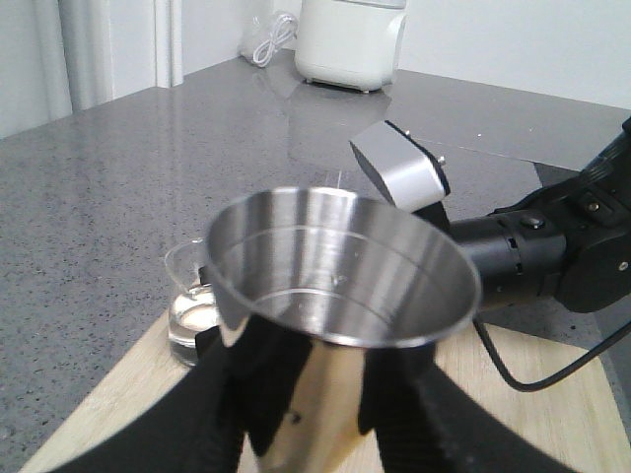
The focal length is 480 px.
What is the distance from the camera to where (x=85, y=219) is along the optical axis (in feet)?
1.41

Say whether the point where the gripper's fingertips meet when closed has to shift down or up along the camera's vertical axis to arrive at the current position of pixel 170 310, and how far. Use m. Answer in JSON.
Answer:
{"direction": "down", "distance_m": 0.025}

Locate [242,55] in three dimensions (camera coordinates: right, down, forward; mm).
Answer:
(-173, -378, 1144)

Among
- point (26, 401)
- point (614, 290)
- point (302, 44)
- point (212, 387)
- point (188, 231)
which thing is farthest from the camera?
point (302, 44)

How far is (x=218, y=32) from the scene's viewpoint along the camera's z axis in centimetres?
101.6

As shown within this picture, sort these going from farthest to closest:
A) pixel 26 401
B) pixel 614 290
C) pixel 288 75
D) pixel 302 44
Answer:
pixel 288 75
pixel 302 44
pixel 614 290
pixel 26 401

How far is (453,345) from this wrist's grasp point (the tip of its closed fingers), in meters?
0.23

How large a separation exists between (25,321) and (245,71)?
0.80 meters

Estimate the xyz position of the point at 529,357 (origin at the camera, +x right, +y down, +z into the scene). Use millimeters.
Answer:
(138, 90, 316)

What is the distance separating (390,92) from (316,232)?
97.7 cm

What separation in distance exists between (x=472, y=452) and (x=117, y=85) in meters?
0.79

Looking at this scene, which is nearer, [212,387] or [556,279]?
[212,387]

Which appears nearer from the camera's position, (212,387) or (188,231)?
(212,387)

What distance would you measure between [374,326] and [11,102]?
0.61 metres

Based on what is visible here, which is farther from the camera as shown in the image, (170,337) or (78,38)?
(78,38)

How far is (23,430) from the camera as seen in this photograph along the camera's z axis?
246 mm

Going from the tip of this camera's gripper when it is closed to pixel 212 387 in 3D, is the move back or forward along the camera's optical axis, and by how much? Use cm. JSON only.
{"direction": "back", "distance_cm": 3.2}

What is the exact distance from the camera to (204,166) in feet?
1.86

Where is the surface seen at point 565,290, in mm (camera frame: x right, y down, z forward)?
(142, 42, 280)

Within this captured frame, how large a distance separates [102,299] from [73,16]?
466 millimetres

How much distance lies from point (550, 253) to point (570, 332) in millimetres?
139

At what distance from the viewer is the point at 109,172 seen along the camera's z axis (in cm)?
51.9

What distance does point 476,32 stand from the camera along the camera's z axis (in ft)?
3.91

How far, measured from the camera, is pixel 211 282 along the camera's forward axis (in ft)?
0.25

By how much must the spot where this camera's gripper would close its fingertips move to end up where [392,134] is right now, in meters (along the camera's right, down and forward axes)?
(0.038, -0.074, 0.124)

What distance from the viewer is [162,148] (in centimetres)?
59.8

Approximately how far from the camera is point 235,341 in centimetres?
7.6
